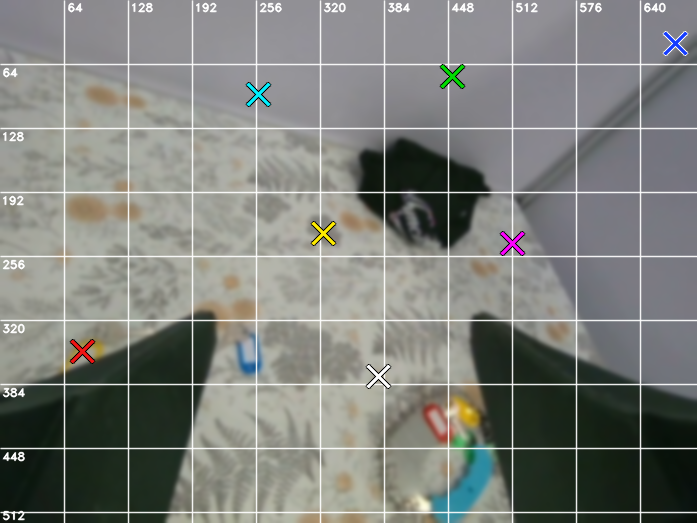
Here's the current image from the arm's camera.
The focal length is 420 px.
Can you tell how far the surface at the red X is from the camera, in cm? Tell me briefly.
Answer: Looks like 37.3 cm.
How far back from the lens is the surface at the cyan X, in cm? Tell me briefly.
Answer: The surface at the cyan X sits about 68.1 cm away.
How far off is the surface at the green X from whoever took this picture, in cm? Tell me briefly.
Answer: I'd estimate 72.7 cm.
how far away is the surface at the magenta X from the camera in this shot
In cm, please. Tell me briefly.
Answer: 88.0 cm.
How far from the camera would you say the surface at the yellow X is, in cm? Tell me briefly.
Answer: Somewhere near 62.0 cm.
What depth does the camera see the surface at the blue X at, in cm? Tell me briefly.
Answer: Roughly 76.3 cm.
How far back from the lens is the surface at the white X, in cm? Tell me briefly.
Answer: Its depth is about 52.1 cm.
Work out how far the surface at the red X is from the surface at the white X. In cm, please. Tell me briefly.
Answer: roughly 31.6 cm
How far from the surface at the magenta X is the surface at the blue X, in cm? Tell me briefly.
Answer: Around 45.5 cm, point to point.
